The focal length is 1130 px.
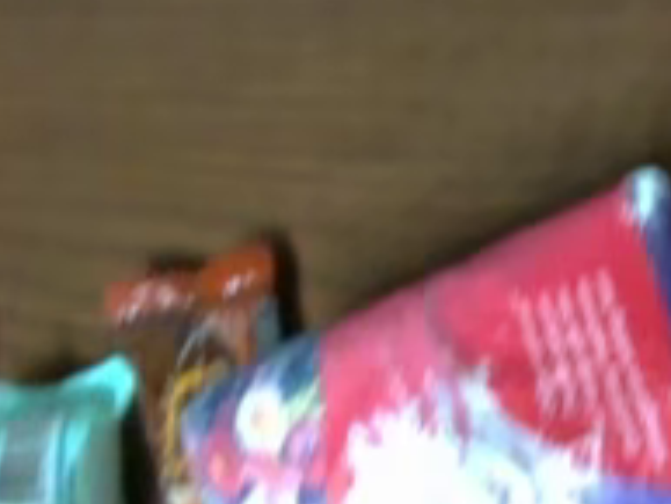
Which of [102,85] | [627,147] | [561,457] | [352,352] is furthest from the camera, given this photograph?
[102,85]

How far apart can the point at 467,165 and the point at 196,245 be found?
0.281 feet

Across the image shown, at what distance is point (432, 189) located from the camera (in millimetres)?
297

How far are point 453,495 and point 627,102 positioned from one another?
111 mm

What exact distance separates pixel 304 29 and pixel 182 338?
0.295 feet

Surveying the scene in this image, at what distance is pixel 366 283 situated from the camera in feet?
0.999

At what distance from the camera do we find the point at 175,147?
13.54 inches

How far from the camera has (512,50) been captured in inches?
11.37

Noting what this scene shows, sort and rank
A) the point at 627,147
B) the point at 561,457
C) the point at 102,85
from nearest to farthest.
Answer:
the point at 561,457, the point at 627,147, the point at 102,85

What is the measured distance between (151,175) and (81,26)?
0.054m

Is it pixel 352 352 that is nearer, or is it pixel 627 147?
pixel 352 352

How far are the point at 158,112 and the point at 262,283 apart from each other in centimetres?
6.7

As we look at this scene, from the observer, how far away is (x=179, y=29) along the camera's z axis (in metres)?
0.347

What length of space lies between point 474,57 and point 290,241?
0.071 metres

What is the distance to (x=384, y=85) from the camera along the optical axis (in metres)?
0.308

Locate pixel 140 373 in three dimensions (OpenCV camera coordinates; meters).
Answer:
(-0.048, 0.032, 0.313)

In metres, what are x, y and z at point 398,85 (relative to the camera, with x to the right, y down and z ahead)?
(0.018, -0.044, 0.306)

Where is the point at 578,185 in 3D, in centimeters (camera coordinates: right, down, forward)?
(6.0, -1.7, 27.4)

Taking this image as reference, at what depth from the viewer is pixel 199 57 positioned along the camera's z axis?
343 mm

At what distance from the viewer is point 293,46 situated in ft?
1.067

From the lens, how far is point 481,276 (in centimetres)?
22.7

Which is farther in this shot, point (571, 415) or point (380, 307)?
point (380, 307)

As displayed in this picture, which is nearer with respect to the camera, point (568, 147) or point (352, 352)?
point (352, 352)
